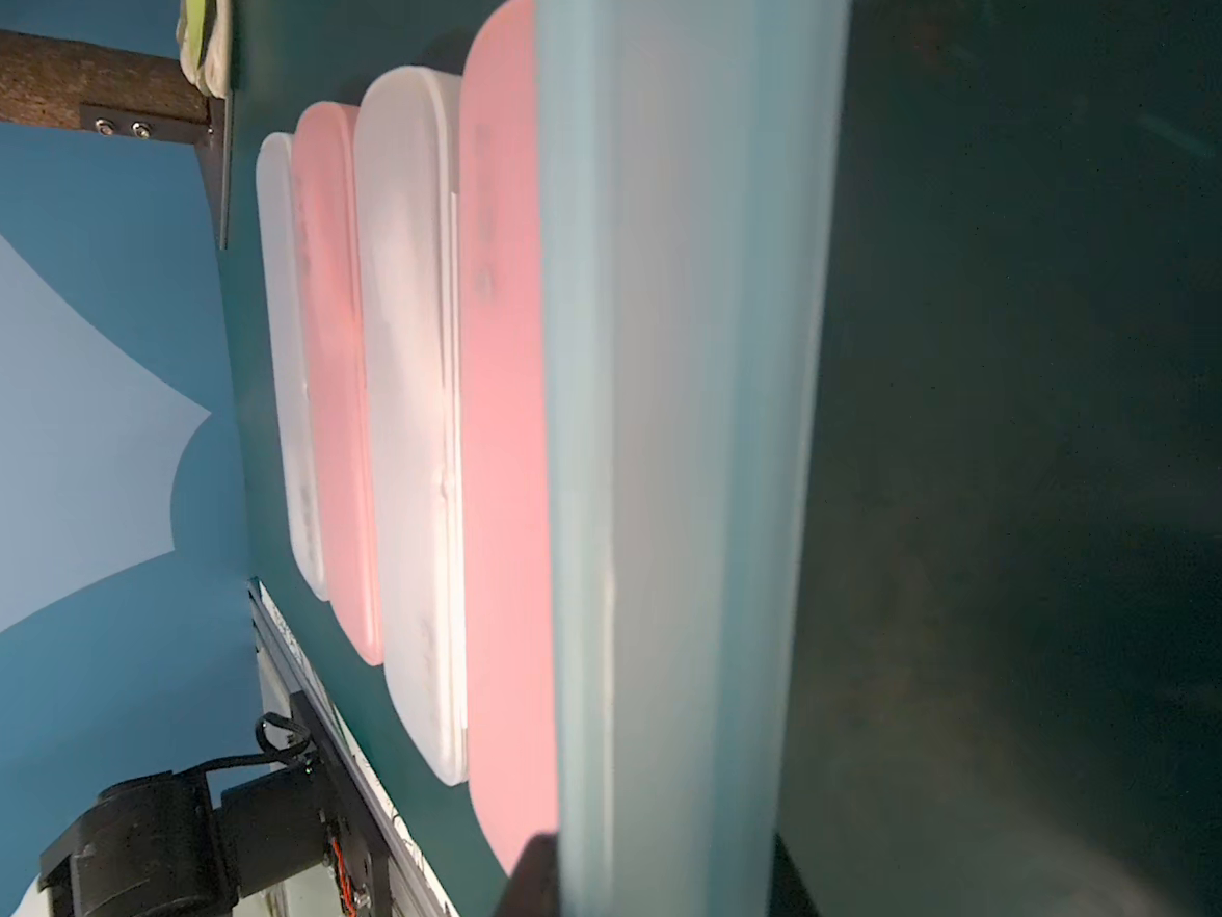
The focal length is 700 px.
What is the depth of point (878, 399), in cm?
10.9
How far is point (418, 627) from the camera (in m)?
0.241
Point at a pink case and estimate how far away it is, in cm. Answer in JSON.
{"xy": [322, 145], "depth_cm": 26.1}
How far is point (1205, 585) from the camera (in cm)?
7.9
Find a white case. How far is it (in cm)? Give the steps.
Location: (405, 140)
Endpoints: (406, 68), (414, 739)
Apparent span = √((414 - 406)² + (739 - 68)²) = 671 px
Actual span ≈ 20.8 cm
Distance from the camera = focal length × actual span / apparent span = 700 × 20.8 / 671 = 21.7 cm
